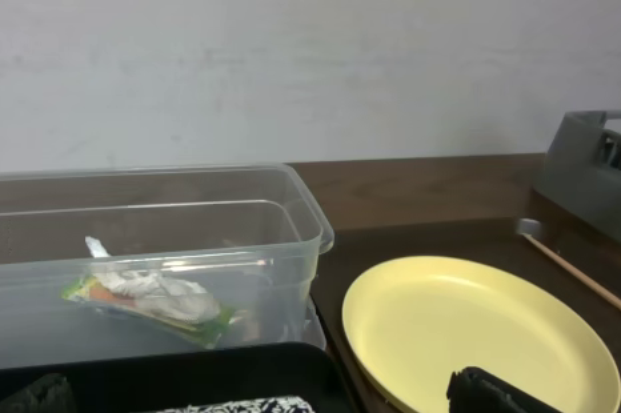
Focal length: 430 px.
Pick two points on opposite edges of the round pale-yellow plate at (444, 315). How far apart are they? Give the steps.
Actual span ≈ 17.5 cm
Edge pixels: (355, 351), (600, 338)
Apparent span = √((600 − 355)² + (351 − 338)²) = 245 px
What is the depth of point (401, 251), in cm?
43.5
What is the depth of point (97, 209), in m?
0.35
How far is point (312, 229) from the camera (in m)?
0.28
